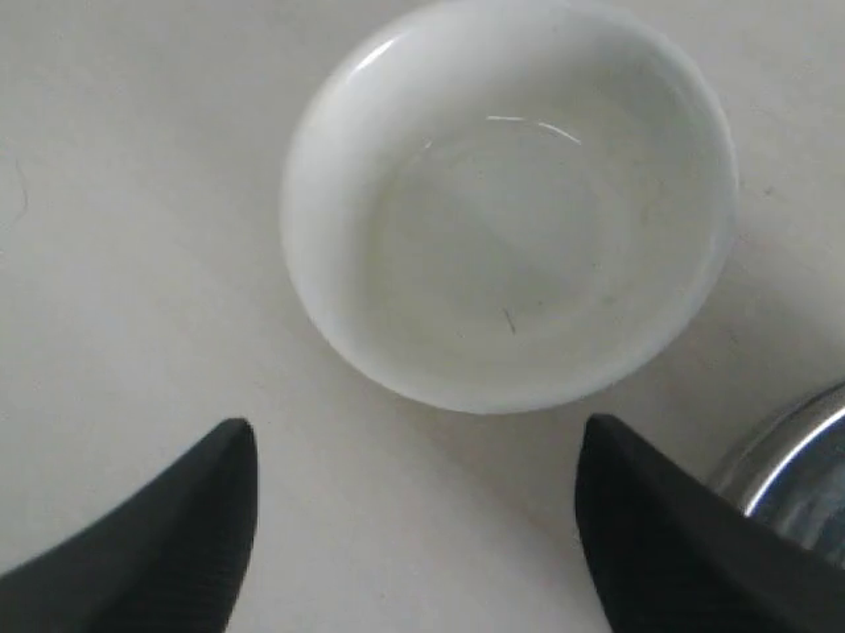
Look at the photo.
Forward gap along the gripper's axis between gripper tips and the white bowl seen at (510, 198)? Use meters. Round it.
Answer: 0.13 m
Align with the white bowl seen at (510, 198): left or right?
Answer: right
